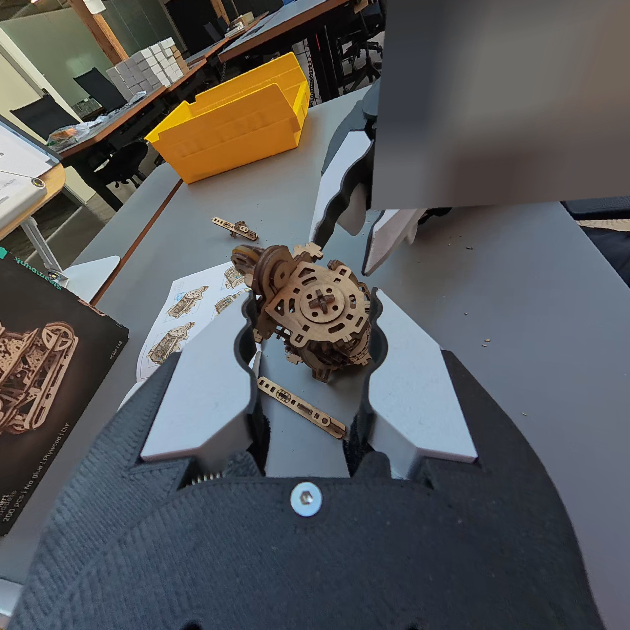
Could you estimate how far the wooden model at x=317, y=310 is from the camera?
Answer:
Approximately 139 mm.
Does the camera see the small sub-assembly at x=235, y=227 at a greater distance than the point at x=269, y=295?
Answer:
Yes.
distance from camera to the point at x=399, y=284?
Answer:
Approximately 239 mm.
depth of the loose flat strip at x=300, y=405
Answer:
Approximately 191 mm.
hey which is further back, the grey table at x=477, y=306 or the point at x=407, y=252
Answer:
The point at x=407, y=252.
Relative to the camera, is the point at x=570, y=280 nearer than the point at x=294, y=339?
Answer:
No.
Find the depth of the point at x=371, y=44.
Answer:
Approximately 3076 mm.
